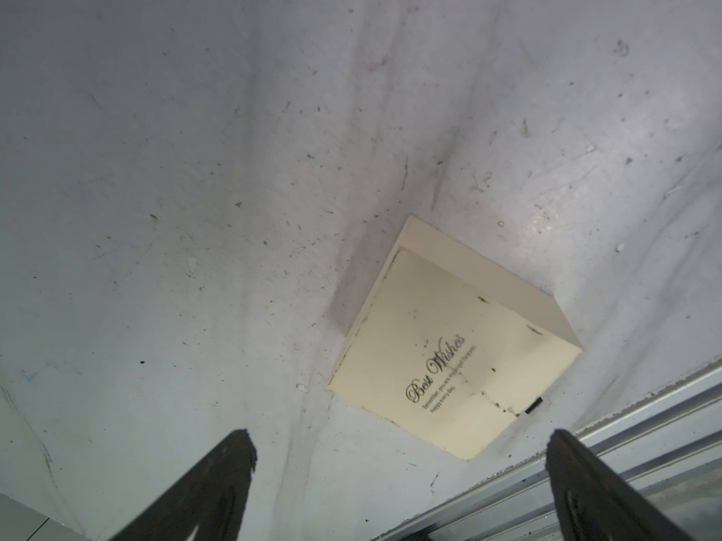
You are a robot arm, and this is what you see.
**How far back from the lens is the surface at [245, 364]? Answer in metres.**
0.20 m

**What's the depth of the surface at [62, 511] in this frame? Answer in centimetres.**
37 cm

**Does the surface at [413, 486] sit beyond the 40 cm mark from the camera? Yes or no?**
No

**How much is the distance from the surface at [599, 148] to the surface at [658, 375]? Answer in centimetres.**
11 cm

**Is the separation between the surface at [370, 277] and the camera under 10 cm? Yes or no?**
No

